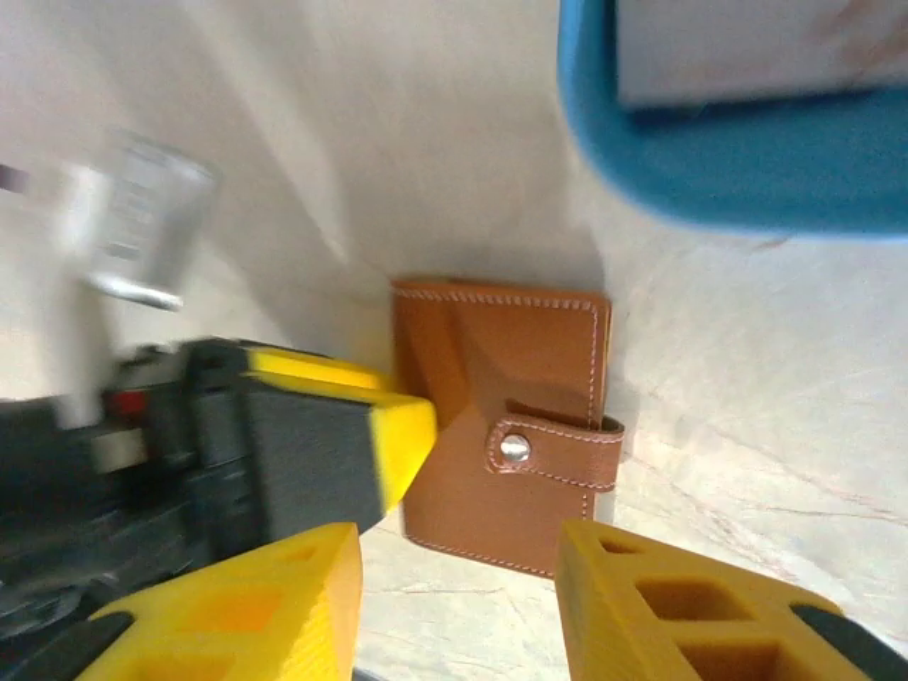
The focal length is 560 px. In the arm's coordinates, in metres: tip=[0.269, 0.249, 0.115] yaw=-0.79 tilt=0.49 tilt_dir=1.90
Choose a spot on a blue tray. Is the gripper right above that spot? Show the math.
Blue tray: at (817, 163)
Spot straight below the gripper: (585, 384)
Gap right in the image ~ 0.054 m
Gap up in the image ~ 0.065 m
Image right, in the arm's axes = (cos(yaw), sin(yaw)) = (cos(-0.79), sin(-0.79)) = (0.704, -0.710)
Image up, in the arm's axes = (-sin(yaw), cos(yaw)) = (0.710, 0.704)
Move = gap right * image right + gap up * image up = 0.054 * (0.704, -0.710) + 0.065 * (0.710, 0.704) = (0.084, 0.007) m
New position = tip + move = (0.269, 0.249) + (0.084, 0.007) = (0.353, 0.256) m
Length of the move = sqrt(0.084**2 + 0.007**2) = 0.084 m
Lined up (within 0.02 m)? 0.084 >= 0.02, so no
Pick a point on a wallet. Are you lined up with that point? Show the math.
Wallet: at (505, 358)
Spot straight below the gripper: (585, 384)
Gap right in the image ~ -0.027 m
Gap up in the image ~ 0.006 m
Image right, in the arm's axes = (cos(yaw), sin(yaw)) = (cos(-0.79), sin(-0.79)) = (0.704, -0.710)
Image up, in the arm's axes = (-sin(yaw), cos(yaw)) = (0.710, 0.704)
Move = gap right * image right + gap up * image up = -0.027 * (0.704, -0.710) + 0.006 * (0.710, 0.704) = (-0.015, 0.023) m
New position = tip + move = (0.269, 0.249) + (-0.015, 0.023) = (0.254, 0.272) m
Length of the move = sqrt((-0.015)**2 + 0.023**2) = 0.027 m
Lined up (within 0.02 m)? 0.027 >= 0.02, so no
